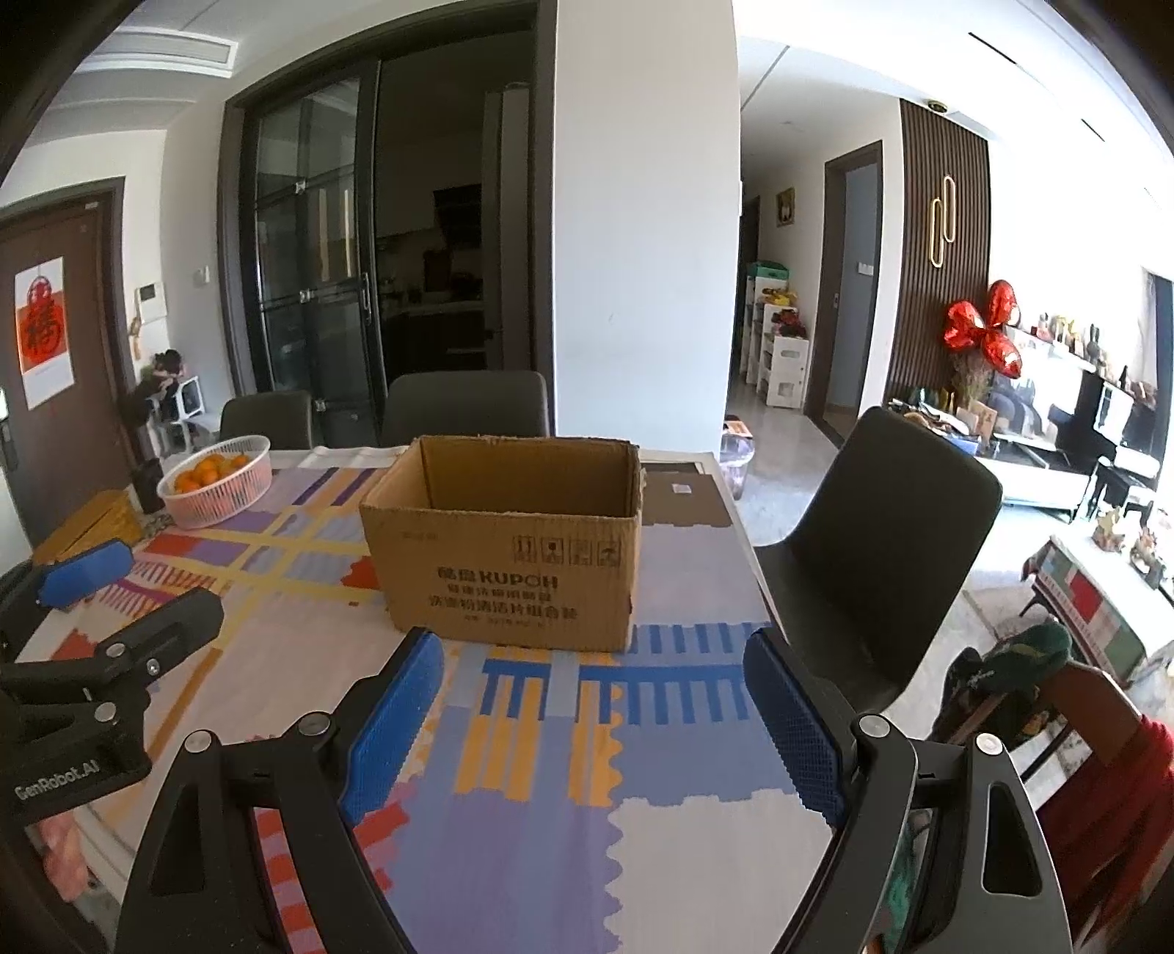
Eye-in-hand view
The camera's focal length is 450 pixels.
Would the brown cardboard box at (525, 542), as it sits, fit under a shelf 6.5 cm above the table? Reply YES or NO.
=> NO.
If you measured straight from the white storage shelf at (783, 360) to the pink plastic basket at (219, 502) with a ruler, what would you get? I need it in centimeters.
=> approx 363.2 cm
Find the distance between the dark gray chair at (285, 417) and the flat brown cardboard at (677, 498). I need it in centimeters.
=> Approximately 89.4 cm.
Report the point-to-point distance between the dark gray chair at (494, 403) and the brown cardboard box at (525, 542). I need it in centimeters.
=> Approximately 63.3 cm.
